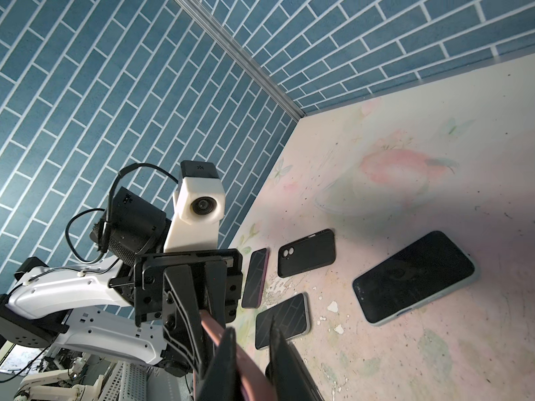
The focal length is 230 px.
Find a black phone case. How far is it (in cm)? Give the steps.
Pixel: (313, 255)
Edge pixels: (301, 238), (310, 270)
Apparent size = √((310 − 301)² + (270 − 238)²) = 33 px
Actual size ≈ 7.4 cm
Distance = focal length × actual size ÷ apparent size = 230 × 7.4 ÷ 33 = 51.6 cm
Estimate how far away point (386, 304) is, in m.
0.322
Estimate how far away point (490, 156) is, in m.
0.316
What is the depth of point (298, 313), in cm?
43.3
